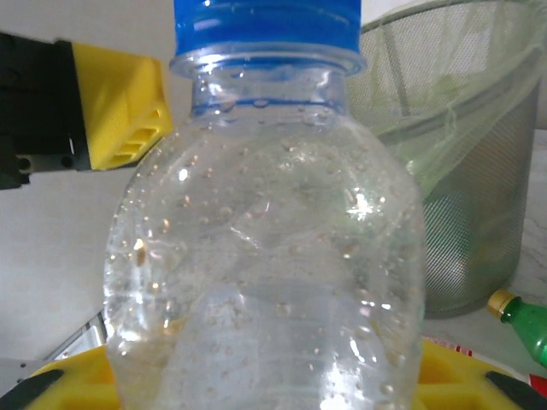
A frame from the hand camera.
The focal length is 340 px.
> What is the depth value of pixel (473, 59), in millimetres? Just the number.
357
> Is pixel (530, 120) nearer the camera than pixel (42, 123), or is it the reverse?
pixel (42, 123)
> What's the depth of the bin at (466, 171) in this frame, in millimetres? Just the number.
240
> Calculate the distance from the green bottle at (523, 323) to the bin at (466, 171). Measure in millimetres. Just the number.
192
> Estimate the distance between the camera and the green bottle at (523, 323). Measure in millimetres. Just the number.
323
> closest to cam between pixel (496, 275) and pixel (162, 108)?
pixel (162, 108)
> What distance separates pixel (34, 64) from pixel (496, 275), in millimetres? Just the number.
412
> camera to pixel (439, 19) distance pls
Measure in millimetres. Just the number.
365
